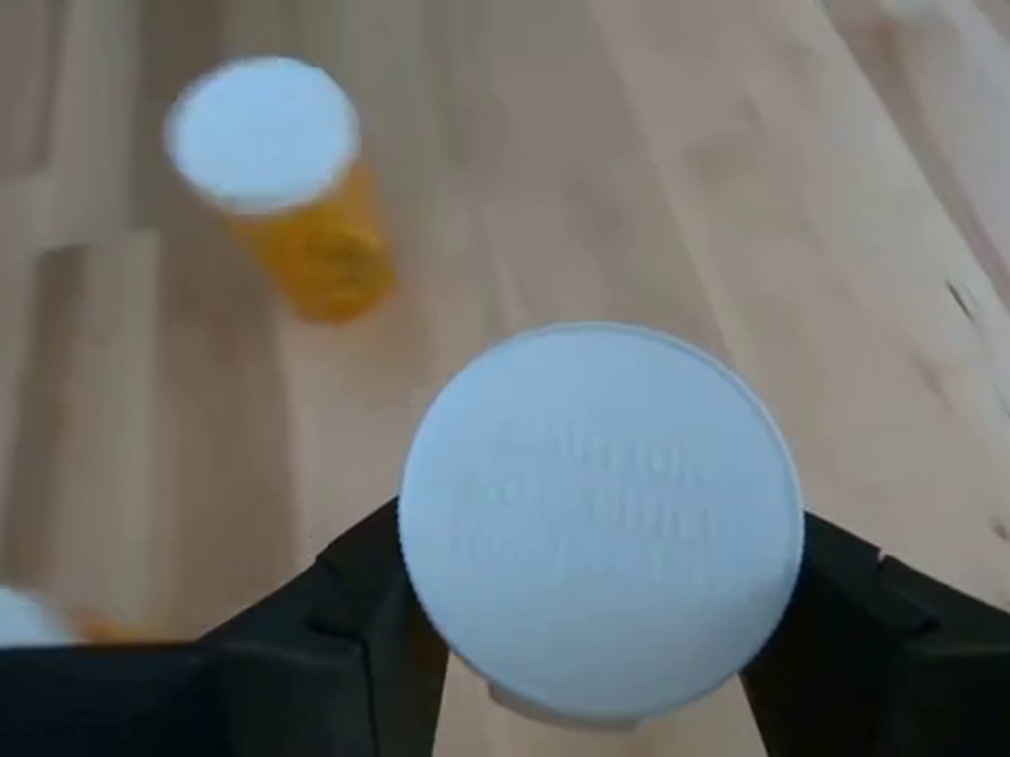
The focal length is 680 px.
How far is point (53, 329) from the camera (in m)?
0.227
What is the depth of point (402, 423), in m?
0.205
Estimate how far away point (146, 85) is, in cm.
27.8
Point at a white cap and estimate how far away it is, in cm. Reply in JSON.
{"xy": [604, 505], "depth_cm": 7.5}
